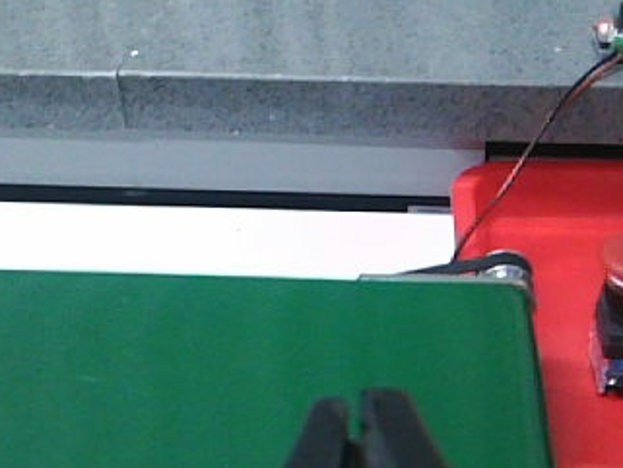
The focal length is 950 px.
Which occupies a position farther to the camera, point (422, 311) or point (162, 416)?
point (422, 311)

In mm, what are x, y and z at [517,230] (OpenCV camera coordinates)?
(125, -2, 577)

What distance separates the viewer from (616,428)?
442mm

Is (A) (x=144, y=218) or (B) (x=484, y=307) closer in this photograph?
(B) (x=484, y=307)

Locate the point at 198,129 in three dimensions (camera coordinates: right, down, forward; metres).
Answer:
(-0.068, -0.063, 0.578)

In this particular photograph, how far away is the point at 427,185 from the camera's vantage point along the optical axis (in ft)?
1.970

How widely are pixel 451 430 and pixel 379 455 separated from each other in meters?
0.268

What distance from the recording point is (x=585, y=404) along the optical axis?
1.492 ft

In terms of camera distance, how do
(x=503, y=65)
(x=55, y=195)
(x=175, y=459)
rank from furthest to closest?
(x=55, y=195)
(x=503, y=65)
(x=175, y=459)

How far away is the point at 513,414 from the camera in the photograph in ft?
1.179

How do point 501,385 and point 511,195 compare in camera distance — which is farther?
point 511,195

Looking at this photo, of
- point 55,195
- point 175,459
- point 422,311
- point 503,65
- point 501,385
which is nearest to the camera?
point 175,459

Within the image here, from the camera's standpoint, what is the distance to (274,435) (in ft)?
1.167

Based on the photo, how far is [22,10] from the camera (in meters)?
0.646

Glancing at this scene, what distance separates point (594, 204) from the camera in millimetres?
578

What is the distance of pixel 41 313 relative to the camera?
419 millimetres

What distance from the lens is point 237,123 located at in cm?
57.2

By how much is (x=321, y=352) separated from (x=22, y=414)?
0.117 m

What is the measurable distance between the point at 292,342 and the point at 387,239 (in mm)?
193

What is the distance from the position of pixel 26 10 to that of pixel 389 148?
265 mm

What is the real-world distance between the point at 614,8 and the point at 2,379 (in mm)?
448

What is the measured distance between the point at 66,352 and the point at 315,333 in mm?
102

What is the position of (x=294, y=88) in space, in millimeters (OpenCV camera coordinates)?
(-10, -85, 553)
